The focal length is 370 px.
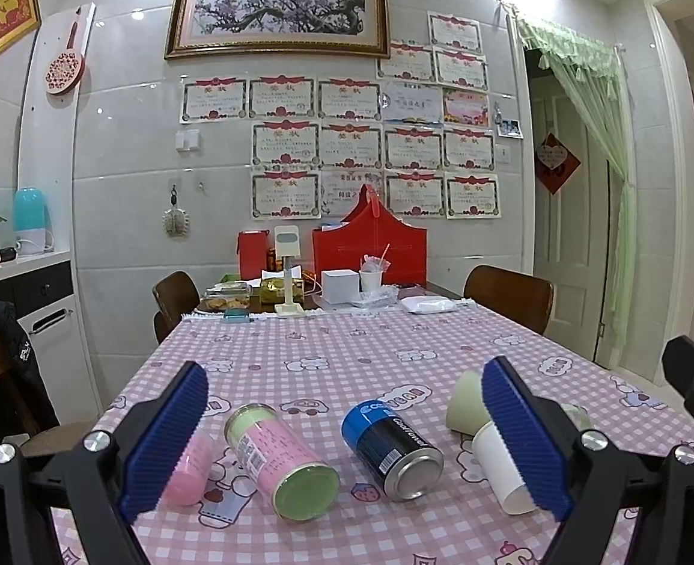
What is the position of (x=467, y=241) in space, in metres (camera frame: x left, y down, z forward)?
(-0.541, -0.179, 1.594)

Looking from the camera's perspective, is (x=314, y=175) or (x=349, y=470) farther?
(x=314, y=175)

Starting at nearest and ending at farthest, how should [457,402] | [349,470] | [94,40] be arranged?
[349,470]
[457,402]
[94,40]

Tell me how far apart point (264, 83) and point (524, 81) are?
1262 millimetres

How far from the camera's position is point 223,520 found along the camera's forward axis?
0.28 metres

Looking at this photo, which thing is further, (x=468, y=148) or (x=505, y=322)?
(x=468, y=148)

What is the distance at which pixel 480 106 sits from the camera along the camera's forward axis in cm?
149.1

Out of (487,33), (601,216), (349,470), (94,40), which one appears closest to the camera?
(349,470)

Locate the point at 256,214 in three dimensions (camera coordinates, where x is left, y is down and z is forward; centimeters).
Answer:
(35.8, -26.6, 141.6)

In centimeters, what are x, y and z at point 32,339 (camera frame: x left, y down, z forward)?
(111.5, 22.4, 95.2)

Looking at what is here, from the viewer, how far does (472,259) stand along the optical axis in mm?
1614

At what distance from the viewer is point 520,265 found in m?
1.67

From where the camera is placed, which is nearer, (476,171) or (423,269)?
(423,269)

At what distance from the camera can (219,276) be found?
4.696 feet

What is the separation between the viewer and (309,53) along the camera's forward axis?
1.33 m

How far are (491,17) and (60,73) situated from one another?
206.5 cm

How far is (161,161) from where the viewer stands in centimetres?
130.5

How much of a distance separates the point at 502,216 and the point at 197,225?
4.412 ft

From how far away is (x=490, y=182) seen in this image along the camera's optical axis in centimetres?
156.4

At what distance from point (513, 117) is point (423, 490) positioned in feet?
5.67

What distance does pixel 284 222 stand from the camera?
4.730 ft

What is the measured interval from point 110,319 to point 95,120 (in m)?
0.87

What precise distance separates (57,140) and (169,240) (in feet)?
2.41
